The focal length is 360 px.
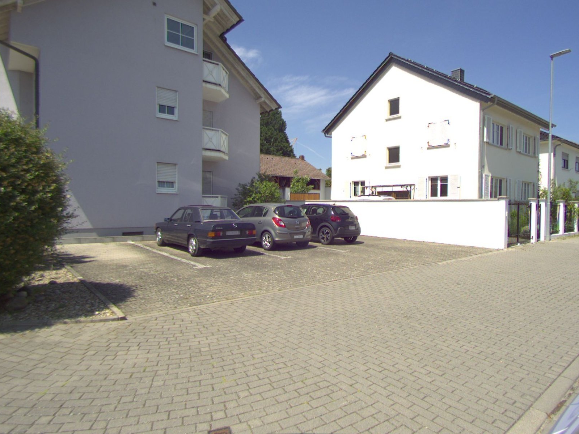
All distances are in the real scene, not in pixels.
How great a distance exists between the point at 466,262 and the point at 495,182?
39.4 ft

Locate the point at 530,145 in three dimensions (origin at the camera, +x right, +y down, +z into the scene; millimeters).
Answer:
(15477, -4386, 22367)

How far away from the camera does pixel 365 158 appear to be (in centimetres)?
2327

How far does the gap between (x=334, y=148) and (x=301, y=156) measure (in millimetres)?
16388

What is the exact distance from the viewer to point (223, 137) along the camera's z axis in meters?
16.5

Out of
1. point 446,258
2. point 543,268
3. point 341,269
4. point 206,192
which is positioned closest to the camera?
point 341,269

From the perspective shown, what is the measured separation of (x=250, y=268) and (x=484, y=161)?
14966mm

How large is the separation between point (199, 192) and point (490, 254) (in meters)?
12.7

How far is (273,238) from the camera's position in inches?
444

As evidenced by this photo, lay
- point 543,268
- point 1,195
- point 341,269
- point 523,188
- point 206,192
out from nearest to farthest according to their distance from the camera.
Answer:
point 1,195 → point 341,269 → point 543,268 → point 206,192 → point 523,188

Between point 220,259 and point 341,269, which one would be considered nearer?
point 341,269

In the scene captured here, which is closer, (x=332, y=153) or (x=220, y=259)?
(x=220, y=259)

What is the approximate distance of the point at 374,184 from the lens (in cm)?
2269

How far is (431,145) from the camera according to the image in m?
19.6

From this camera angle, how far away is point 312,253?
10.6 meters

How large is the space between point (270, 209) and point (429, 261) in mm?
5014

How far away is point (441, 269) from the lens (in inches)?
333

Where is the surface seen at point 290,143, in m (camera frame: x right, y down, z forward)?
(0.17, -14.64, 73.74)

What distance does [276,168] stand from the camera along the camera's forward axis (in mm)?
35524

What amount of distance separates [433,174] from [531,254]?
922 cm

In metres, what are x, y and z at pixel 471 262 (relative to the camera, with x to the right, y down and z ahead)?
(4.85, 1.18, 9.41)

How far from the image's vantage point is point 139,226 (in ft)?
45.7

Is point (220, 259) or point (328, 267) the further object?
point (220, 259)
